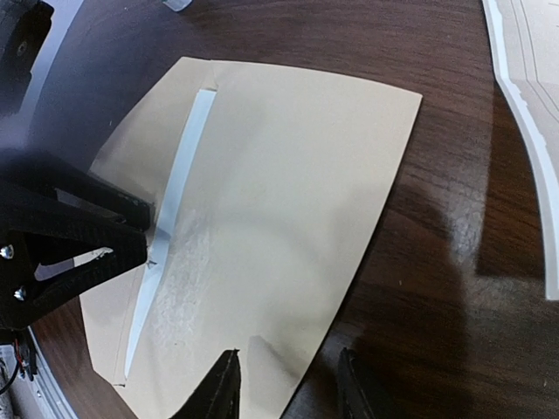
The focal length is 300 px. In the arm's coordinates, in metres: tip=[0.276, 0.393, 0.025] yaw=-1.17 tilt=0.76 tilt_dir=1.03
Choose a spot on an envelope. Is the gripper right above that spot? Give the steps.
Envelope: pixel (272, 161)
Going straight down, the gripper lands at: (302, 357)
Gap right in the image ≈ -0.010 m
Gap up in the image ≈ 0.076 m
Image right, in the arm's axes = (cos(yaw), sin(yaw)) = (cos(-1.17), sin(-1.17)) = (0.390, -0.921)
Image up, in the arm's axes = (-sin(yaw), cos(yaw)) = (0.921, 0.390)
Move = gap right * image right + gap up * image up = -0.010 * (0.390, -0.921) + 0.076 * (0.921, 0.390) = (0.066, 0.039) m
Goal = tip + move = (0.276, 0.393) + (0.066, 0.039) = (0.342, 0.432) m
Distance to move = sqrt(0.066^2 + 0.039^2) = 0.077 m
Lined up (within 0.02 m)? 0.077 >= 0.02, so no
